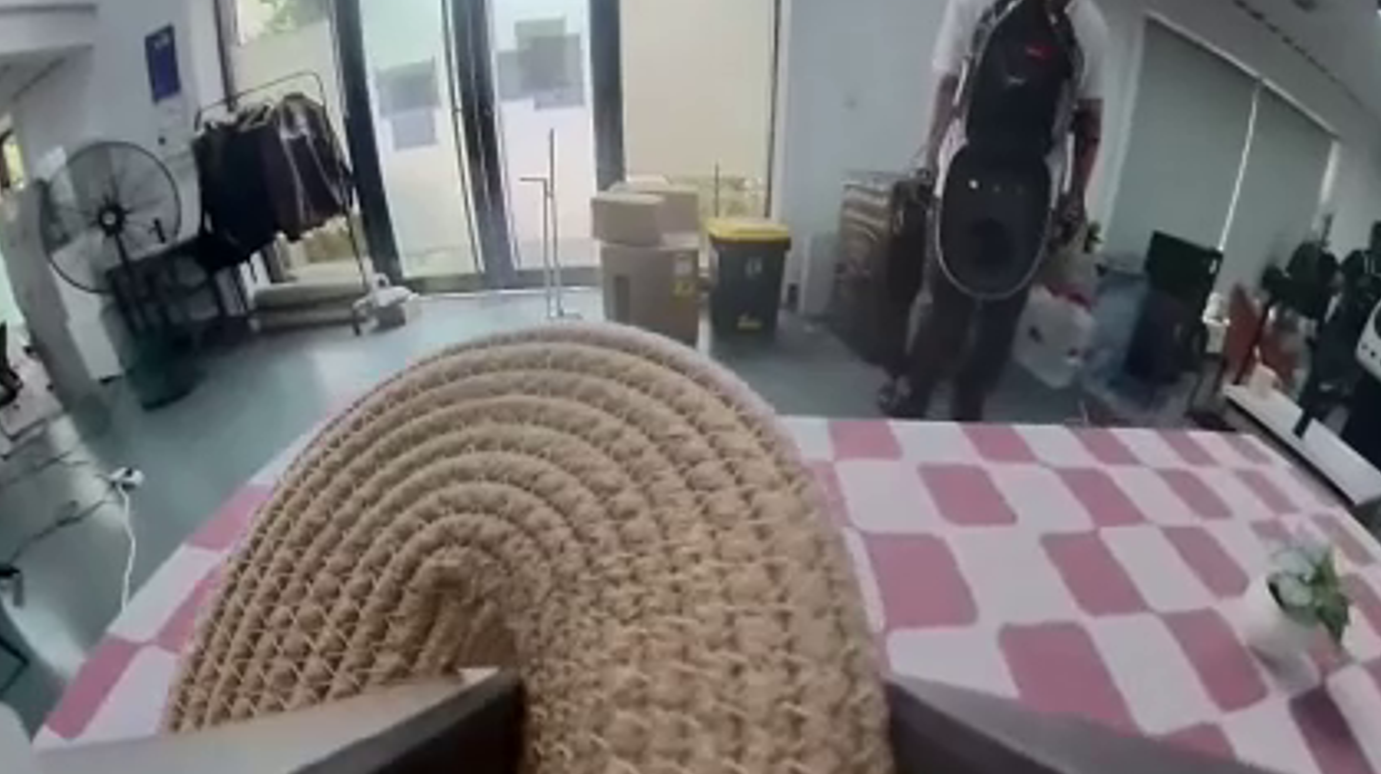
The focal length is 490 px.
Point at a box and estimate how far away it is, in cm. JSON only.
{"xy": [650, 281], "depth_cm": 233.5}
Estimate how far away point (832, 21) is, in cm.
213.0
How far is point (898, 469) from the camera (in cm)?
42.5
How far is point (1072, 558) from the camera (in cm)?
32.4
